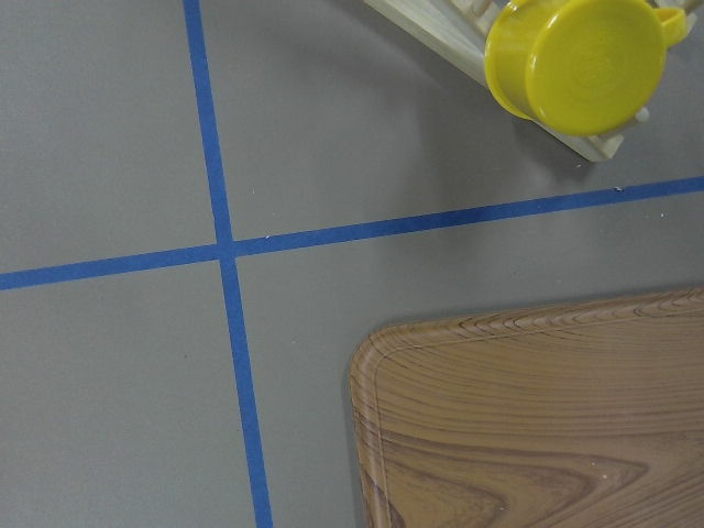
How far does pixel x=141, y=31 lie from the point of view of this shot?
Approx. 0.321 metres.

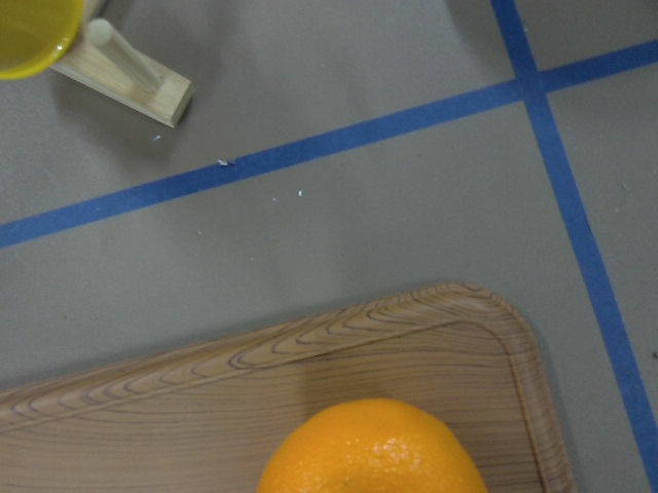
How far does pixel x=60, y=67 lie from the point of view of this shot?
Approx. 0.188 metres.

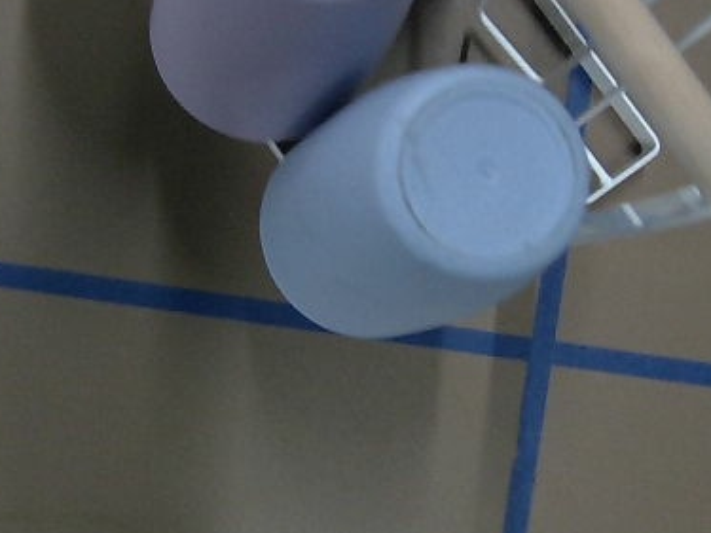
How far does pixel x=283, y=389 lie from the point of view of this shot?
Approx. 0.354 metres.

